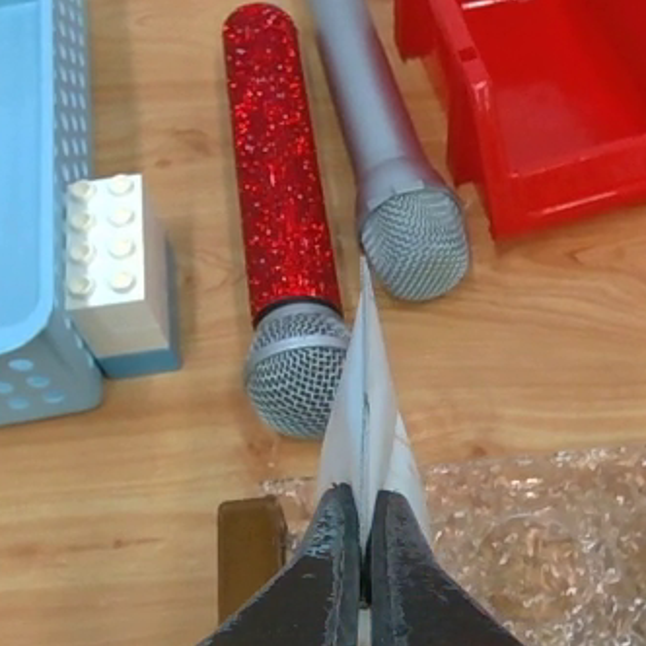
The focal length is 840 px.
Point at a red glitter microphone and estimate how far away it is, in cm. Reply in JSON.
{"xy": [300, 347], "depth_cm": 32.1}
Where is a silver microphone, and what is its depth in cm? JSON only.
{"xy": [413, 238], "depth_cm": 34.9}
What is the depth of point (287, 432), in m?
0.34
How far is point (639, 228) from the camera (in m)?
0.40
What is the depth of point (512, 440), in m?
0.36
